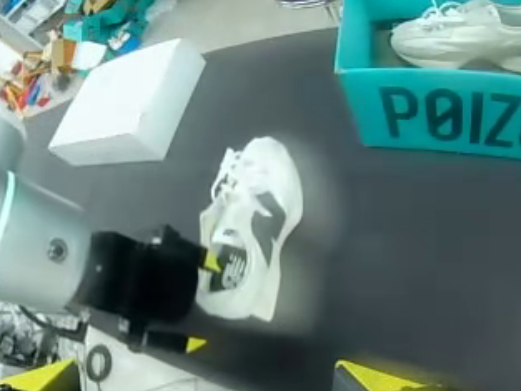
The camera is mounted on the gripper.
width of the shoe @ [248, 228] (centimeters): 12.7
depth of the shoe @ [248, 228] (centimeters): 45.9
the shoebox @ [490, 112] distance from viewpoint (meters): 0.302
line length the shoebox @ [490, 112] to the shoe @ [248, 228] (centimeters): 35.4
